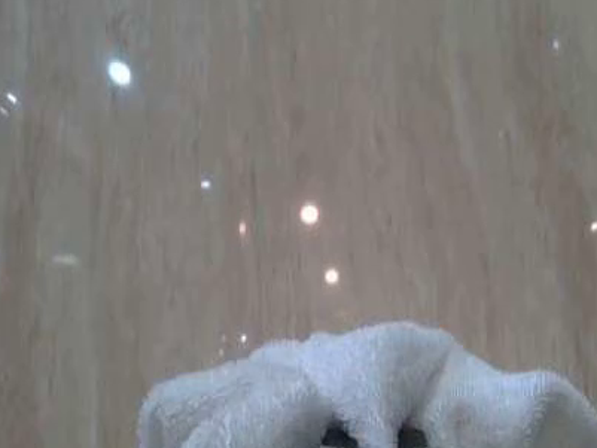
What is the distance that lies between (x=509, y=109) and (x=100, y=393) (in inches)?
10.68

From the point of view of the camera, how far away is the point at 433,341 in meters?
0.20

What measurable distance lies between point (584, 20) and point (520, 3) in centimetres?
4.1

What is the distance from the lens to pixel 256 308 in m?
0.27

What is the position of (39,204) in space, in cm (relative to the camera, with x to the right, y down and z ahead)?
(-15.7, -0.8, 31.2)

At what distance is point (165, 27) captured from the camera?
33.3cm

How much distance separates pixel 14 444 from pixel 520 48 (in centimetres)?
34.7

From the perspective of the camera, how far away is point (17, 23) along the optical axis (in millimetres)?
348

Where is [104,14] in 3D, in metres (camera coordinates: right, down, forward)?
(-0.126, -0.103, 0.342)

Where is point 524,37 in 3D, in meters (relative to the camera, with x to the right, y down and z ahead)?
(0.145, -0.089, 0.299)

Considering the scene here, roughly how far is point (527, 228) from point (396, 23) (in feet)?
0.42

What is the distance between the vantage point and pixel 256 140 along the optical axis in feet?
1.00

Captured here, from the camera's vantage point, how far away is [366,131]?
0.30 metres

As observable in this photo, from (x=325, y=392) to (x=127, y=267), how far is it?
0.493ft

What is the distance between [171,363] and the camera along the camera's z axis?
272 mm

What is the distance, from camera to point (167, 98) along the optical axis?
319mm

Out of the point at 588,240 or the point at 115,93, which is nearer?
the point at 588,240

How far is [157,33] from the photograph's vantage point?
333 millimetres

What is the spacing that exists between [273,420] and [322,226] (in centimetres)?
11.2
